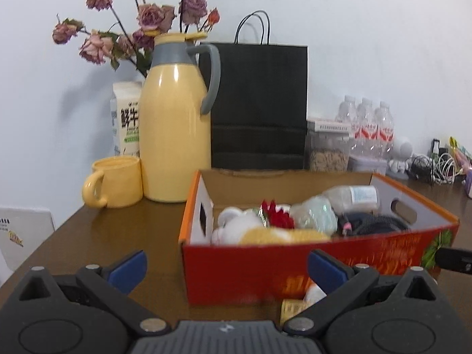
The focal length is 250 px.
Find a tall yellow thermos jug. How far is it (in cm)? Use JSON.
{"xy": [175, 104], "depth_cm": 40.8}
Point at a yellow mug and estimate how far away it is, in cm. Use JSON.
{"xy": [113, 183], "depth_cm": 41.6}
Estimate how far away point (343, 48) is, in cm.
59.9
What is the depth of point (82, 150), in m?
0.683
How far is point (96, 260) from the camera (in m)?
0.277
